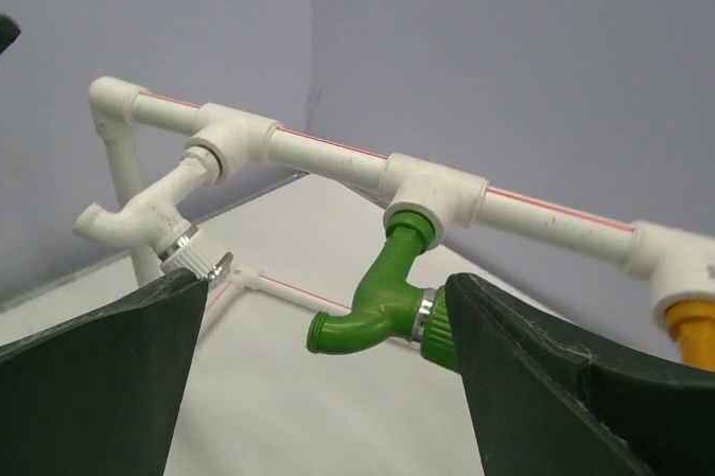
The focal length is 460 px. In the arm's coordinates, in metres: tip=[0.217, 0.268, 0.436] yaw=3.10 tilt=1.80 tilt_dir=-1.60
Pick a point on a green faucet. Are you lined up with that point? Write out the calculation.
Green faucet: at (386, 301)
Spot straight below the gripper: below the picture
Offset right in the picture: about 0.033 m
Offset up in the picture: about 0.044 m
Picture right, in the arm's axes = (cos(yaw), sin(yaw)) = (cos(3.10), sin(3.10)) = (-0.999, 0.042)
Picture up, in the arm's axes = (-sin(yaw), cos(yaw)) = (-0.042, -0.999)
Move = offset right * picture right + offset up * picture up = 0.033 * (-0.999, 0.042) + 0.044 * (-0.042, -0.999) = (-0.035, -0.043) m
Goal = tip + move = (0.217, 0.268) + (-0.035, -0.043) = (0.182, 0.225) m
Distance to move = sqrt((-0.035)^2 + (-0.043)^2) = 0.055 m
Lined up (within 0.02 m)? 0.055 >= 0.02, so no
